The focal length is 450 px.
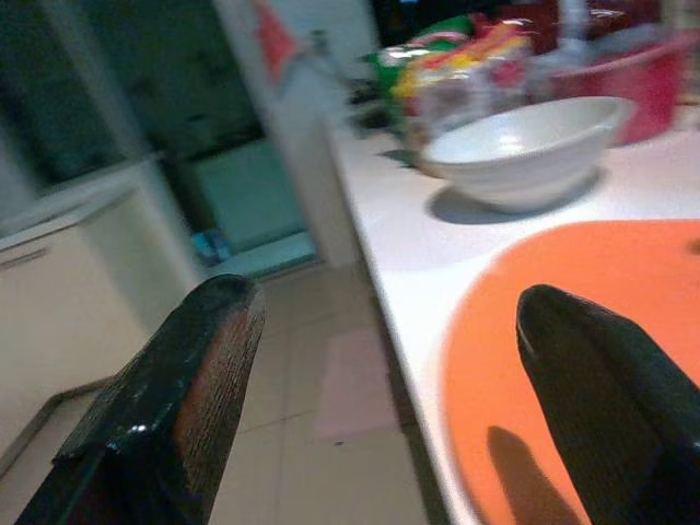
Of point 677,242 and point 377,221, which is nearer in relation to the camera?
point 677,242

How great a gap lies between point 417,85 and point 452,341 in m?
0.344

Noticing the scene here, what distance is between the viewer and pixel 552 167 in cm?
32.0

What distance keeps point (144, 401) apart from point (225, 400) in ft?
0.065

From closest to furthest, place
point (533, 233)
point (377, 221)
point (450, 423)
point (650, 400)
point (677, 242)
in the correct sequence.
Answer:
1. point (650, 400)
2. point (450, 423)
3. point (677, 242)
4. point (533, 233)
5. point (377, 221)

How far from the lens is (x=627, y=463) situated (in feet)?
0.210

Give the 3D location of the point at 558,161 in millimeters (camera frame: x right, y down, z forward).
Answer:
(144, -70, 316)

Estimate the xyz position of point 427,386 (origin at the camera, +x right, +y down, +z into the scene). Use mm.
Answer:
(36, 64, 225)

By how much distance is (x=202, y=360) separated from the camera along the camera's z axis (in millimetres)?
67

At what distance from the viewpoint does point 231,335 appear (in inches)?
3.05

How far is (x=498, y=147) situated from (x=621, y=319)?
0.386 m

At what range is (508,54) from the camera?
0.483 meters

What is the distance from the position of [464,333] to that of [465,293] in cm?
5.9

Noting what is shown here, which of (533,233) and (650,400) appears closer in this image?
(650,400)

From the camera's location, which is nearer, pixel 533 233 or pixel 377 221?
pixel 533 233

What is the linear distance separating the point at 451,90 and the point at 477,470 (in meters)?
0.421

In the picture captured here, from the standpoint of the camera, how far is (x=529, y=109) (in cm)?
43.2

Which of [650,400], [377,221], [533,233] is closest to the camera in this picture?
[650,400]

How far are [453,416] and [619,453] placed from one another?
0.406 ft

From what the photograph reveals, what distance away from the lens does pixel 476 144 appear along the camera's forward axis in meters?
0.431

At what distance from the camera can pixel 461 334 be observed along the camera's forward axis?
233 millimetres

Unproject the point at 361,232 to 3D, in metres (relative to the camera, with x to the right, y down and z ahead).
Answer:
(0.007, -0.029, 0.464)

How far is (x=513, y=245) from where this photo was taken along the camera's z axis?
300 mm
